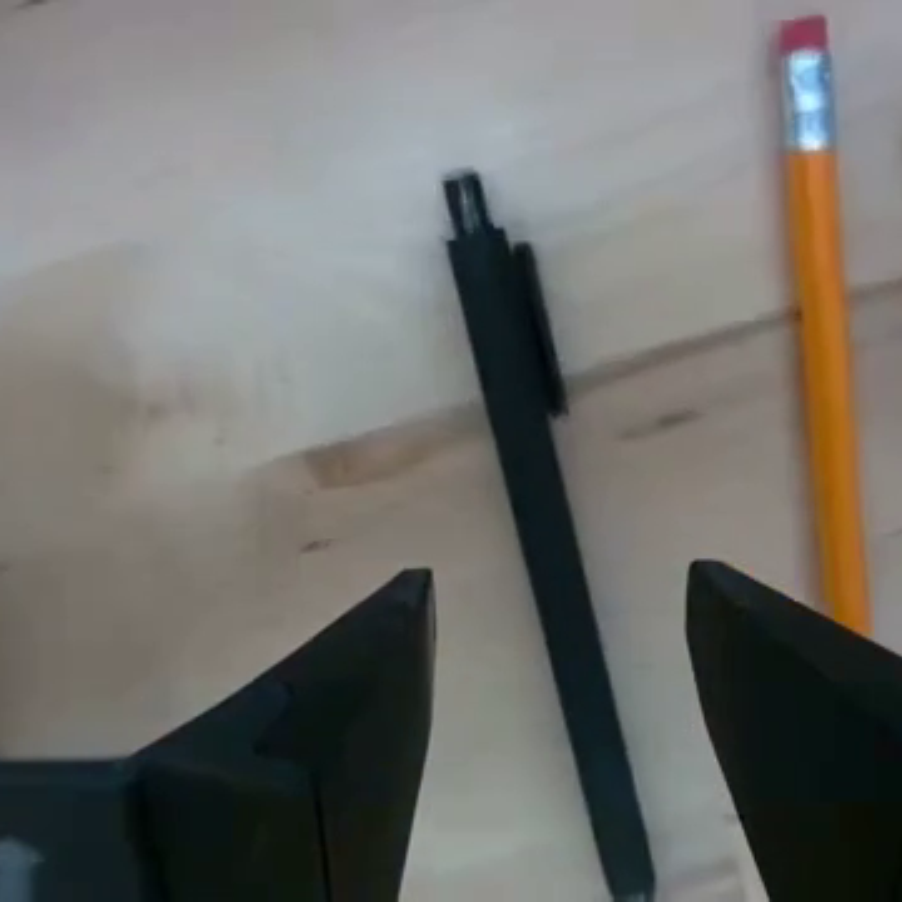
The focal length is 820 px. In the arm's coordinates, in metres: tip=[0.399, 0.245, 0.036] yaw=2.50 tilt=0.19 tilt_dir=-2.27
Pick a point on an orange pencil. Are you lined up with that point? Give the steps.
Orange pencil: at (823, 326)
Where the gripper would land: (538, 539)
Error right in the image: about 0.046 m
Error up in the image: about 0.037 m
Image right, in the arm's axes = (cos(yaw), sin(yaw)) = (cos(2.50), sin(2.50)) = (-0.801, 0.598)
Image up, in the arm's axes = (-sin(yaw), cos(yaw)) = (-0.598, -0.801)
Move = error right * image right + error up * image up = 0.046 * (-0.801, 0.598) + 0.037 * (-0.598, -0.801) = (-0.059, -0.002) m
New position = tip + move = (0.399, 0.245) + (-0.059, -0.002) = (0.340, 0.243) m
Distance to move = sqrt((-0.059)^2 + (-0.002)^2) = 0.059 m
Lined up (within 0.02 m)? 0.059 >= 0.02, so no
